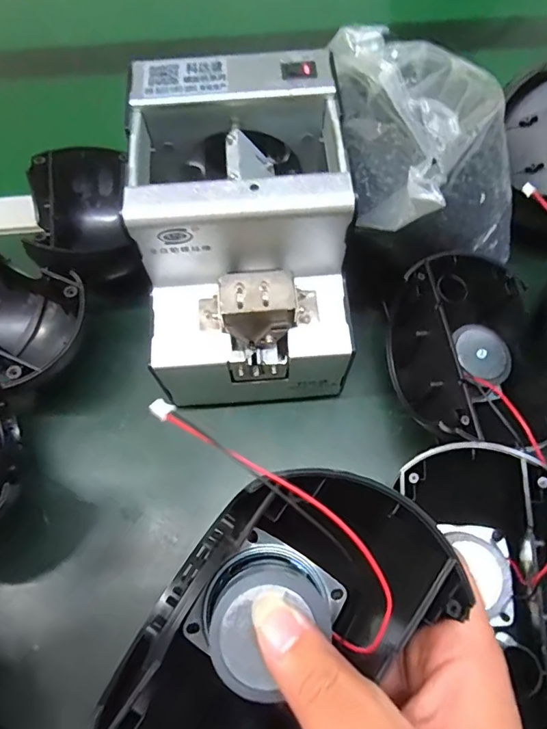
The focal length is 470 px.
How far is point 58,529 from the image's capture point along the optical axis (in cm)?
32.3

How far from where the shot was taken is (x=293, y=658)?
6.11 inches

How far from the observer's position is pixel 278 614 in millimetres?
166

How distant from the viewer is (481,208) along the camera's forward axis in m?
0.303

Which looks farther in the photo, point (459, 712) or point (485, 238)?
point (485, 238)

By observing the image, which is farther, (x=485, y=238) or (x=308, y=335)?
(x=485, y=238)

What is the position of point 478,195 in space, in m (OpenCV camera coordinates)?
(0.126, -0.104, 0.290)

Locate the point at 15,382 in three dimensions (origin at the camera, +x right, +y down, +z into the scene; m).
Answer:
(-0.162, 0.011, 0.298)

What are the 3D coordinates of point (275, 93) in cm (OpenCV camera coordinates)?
(0.1, -15.9, 27.8)

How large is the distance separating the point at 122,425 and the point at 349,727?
257 mm

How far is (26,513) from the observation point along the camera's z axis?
0.321m

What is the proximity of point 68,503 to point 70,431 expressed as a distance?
0.054m

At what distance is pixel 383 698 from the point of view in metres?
0.149

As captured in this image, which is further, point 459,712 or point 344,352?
point 344,352

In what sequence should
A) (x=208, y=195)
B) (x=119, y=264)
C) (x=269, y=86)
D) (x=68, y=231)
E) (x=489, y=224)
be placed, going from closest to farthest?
(x=208, y=195)
(x=269, y=86)
(x=489, y=224)
(x=119, y=264)
(x=68, y=231)

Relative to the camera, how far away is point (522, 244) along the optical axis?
38.7cm

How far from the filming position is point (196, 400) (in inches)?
13.47

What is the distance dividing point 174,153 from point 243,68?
6.8 cm

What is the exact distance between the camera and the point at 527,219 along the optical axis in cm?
38.0

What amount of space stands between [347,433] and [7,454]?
0.228 meters

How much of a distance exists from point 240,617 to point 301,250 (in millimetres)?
214

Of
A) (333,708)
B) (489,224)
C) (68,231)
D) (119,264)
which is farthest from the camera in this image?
(68,231)

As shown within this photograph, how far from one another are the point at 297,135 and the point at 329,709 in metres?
0.298
